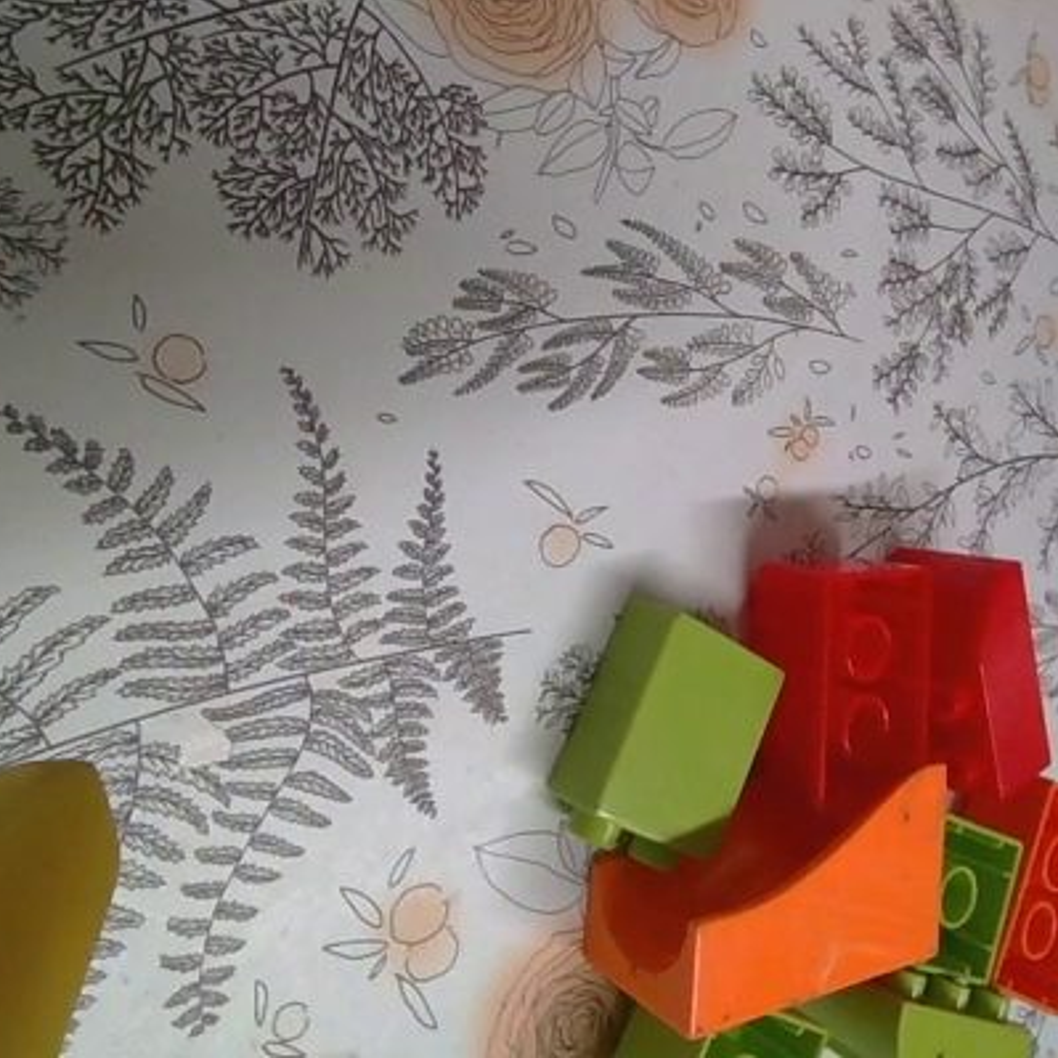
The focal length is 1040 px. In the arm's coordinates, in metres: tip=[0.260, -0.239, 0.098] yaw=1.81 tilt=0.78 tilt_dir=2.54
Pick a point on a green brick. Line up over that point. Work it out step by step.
Green brick: pixel (661, 719)
Going straight down, the gripper lands at: (302, 660)
Gap right in the image ≈ 0.059 m
Gap up in the image ≈ -0.015 m
Image right, in the arm's axes = (cos(yaw), sin(yaw)) = (cos(1.81), sin(1.81)) = (-0.237, 0.972)
Image up, in the arm's axes = (-sin(yaw), cos(yaw)) = (-0.972, -0.237)
Move = gap right × image right + gap up × image up = 0.059 × (-0.237, 0.972) + (-0.015) × (-0.972, -0.237) = (0.001, 0.061) m
Goal = tip + move = (0.260, -0.239) + (0.001, 0.061) = (0.261, -0.178) m
Length of the move = √(0.001² + 0.061²) = 0.061 m
Already lined up (within 0.02 m)? 0.061 ≥ 0.02, so no
